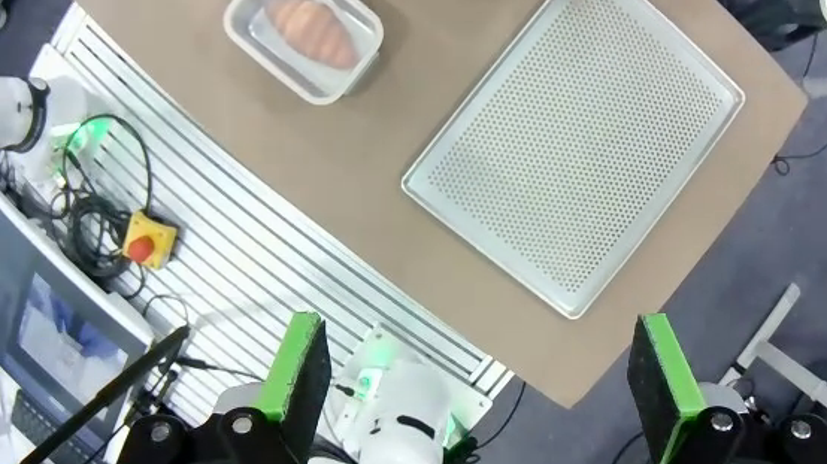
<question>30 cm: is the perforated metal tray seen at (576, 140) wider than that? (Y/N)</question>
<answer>Y</answer>
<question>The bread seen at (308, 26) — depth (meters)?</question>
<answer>0.64 m</answer>
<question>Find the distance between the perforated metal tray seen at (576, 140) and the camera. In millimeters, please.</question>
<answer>710 mm</answer>
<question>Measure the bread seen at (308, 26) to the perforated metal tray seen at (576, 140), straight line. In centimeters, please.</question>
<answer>38 cm</answer>
